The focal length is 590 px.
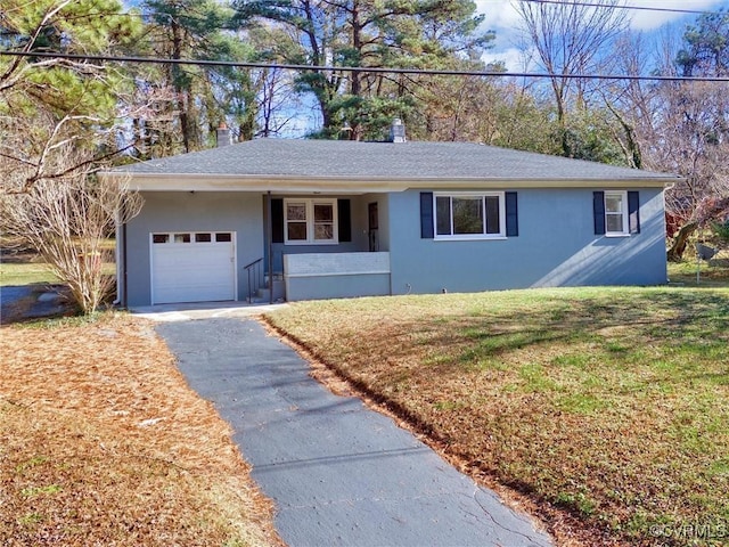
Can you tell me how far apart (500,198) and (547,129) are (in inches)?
530

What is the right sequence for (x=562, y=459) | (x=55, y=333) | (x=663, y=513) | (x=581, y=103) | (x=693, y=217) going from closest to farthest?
(x=663, y=513) < (x=562, y=459) < (x=55, y=333) < (x=693, y=217) < (x=581, y=103)

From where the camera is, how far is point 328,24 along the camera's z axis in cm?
2747

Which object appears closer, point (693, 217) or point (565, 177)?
point (565, 177)

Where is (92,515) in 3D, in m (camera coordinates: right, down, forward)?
(-1.59, 1.41, 3.43)

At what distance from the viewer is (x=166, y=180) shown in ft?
41.1

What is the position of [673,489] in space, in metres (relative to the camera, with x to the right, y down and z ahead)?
(1.94, 1.36, 3.69)

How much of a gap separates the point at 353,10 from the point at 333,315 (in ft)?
66.9

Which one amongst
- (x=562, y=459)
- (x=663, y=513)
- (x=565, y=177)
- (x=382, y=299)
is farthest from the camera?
(x=565, y=177)

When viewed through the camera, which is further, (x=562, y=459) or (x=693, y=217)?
(x=693, y=217)

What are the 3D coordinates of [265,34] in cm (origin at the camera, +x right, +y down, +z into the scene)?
(-455, -1103, 2716)

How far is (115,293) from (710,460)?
517 inches

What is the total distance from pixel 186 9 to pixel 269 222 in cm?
1598

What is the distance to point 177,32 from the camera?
2556cm

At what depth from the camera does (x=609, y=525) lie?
11.3 feet

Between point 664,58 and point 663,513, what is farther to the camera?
point 664,58

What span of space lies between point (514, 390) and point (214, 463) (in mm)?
2871

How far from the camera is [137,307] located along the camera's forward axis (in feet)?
42.8

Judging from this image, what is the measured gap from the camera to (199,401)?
6.30m

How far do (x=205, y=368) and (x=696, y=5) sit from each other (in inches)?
463

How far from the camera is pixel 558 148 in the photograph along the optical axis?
1037 inches

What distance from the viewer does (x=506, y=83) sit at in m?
30.1

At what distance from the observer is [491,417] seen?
5.17 m
